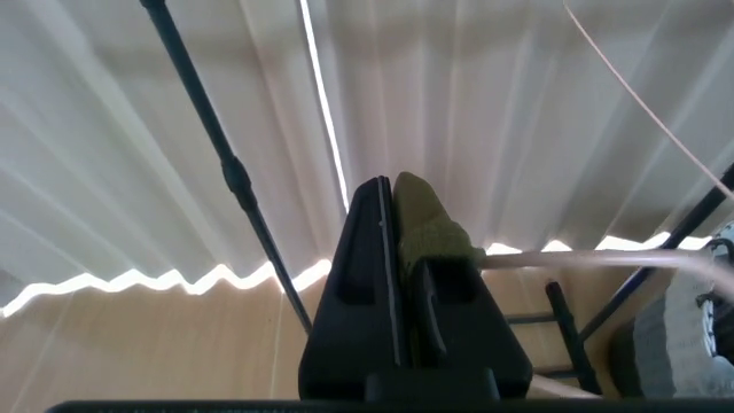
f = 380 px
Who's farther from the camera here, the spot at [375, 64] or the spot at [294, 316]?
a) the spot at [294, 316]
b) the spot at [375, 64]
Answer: a)
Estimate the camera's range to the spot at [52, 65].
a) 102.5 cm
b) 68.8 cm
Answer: b)
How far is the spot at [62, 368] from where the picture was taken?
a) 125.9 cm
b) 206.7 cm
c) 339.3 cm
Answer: a)
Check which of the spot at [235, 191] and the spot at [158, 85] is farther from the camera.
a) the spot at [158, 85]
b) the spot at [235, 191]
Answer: a)
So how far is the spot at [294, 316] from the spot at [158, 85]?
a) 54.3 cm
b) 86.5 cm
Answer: b)
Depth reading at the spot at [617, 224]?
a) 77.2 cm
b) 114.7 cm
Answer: b)
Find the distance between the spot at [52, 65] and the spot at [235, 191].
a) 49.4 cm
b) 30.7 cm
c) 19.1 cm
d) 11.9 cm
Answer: a)
